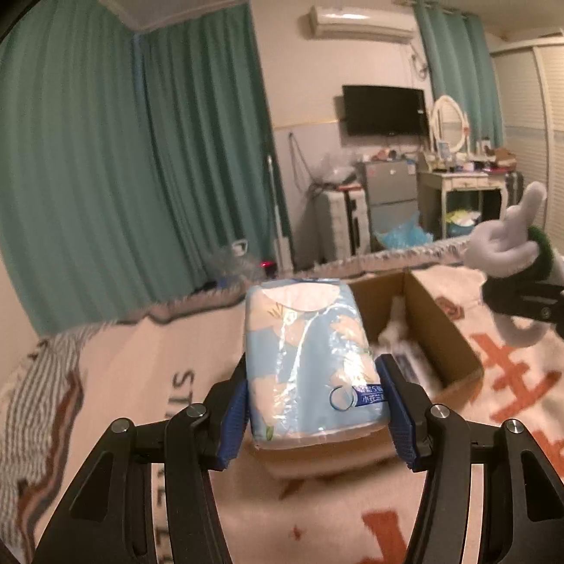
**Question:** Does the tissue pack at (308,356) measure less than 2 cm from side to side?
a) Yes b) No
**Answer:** b

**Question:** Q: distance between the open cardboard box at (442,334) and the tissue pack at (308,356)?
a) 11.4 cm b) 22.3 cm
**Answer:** b

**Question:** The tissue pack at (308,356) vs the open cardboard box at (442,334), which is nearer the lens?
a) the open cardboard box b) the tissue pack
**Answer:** b

